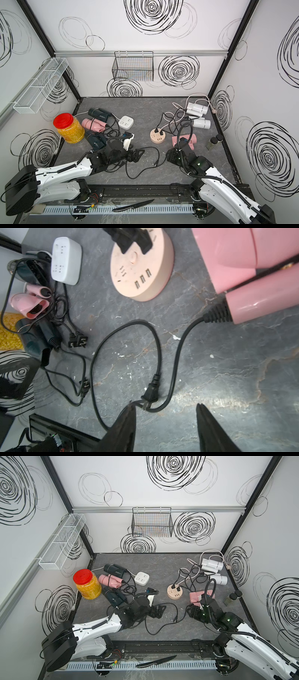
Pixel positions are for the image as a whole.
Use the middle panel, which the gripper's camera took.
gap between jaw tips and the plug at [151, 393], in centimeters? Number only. 10.3
